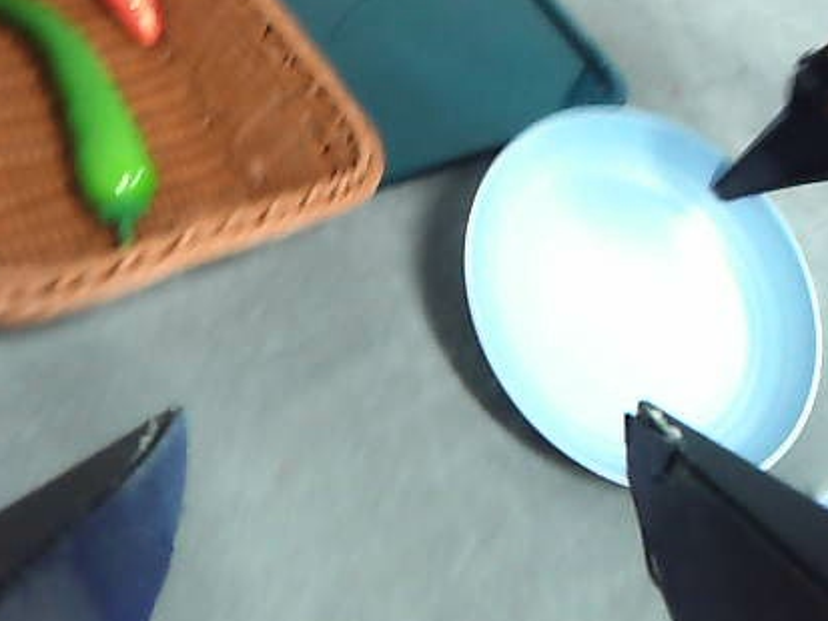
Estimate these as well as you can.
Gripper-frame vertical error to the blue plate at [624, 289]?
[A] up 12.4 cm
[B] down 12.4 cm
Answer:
B
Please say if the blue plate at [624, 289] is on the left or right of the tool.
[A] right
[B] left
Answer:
A
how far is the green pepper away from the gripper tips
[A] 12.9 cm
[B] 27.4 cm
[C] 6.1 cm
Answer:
B
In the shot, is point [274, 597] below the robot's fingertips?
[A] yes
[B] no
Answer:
A
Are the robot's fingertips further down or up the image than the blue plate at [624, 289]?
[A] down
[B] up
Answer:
A
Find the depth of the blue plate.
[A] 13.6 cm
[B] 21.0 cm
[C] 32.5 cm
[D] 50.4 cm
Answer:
D
